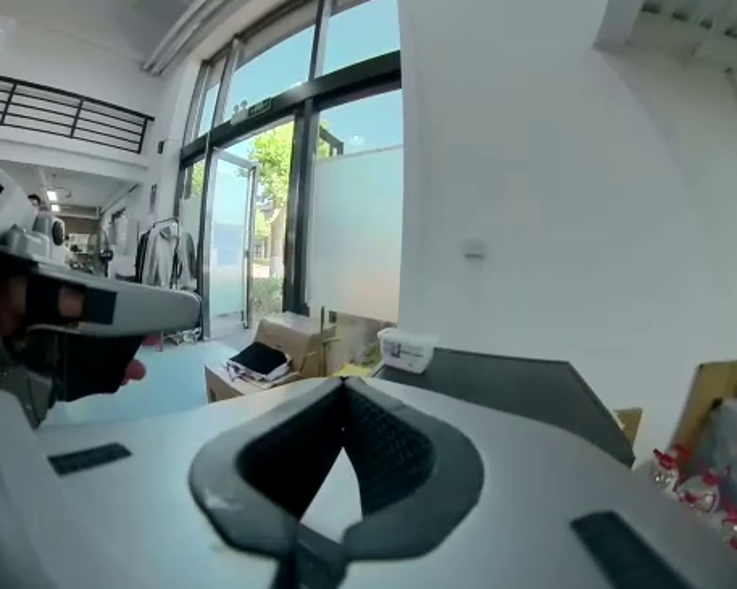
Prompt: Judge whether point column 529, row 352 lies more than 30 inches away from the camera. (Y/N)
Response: Y.

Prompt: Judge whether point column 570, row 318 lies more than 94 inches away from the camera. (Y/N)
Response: N.

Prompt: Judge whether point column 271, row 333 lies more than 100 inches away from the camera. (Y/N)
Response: N.

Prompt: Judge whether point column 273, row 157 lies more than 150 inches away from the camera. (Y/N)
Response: N.

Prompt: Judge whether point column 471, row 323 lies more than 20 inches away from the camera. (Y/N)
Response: Y.

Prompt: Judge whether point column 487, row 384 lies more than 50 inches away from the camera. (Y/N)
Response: N.

